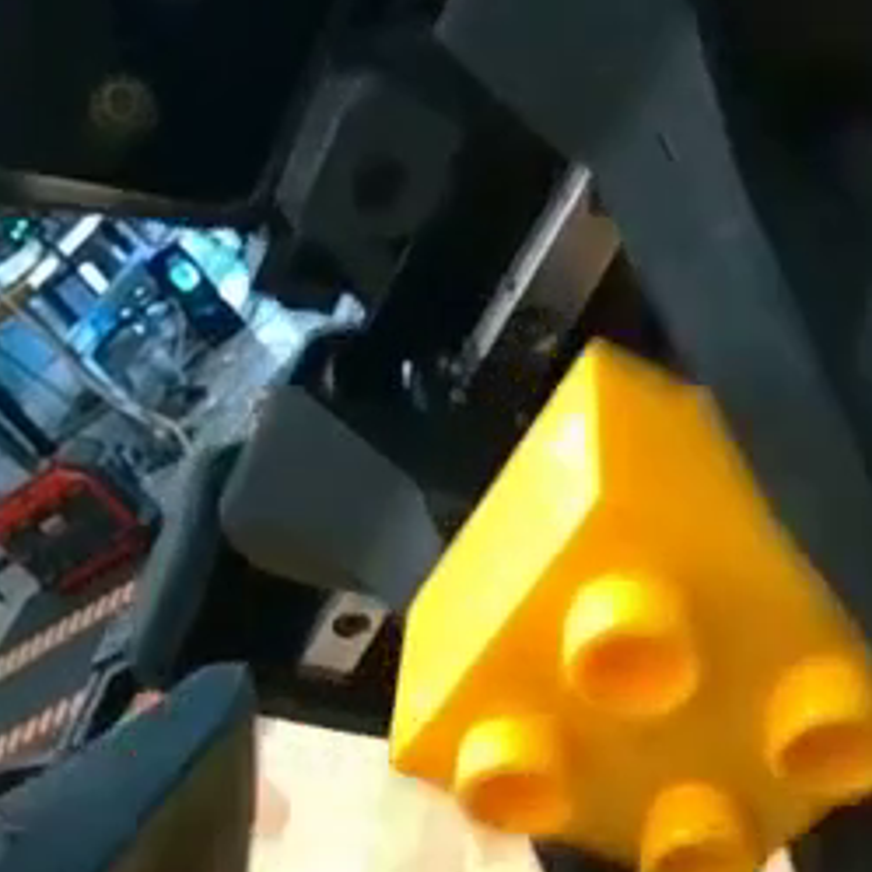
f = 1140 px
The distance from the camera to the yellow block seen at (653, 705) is 74 millimeters.
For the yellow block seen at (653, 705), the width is 34 millimeters.
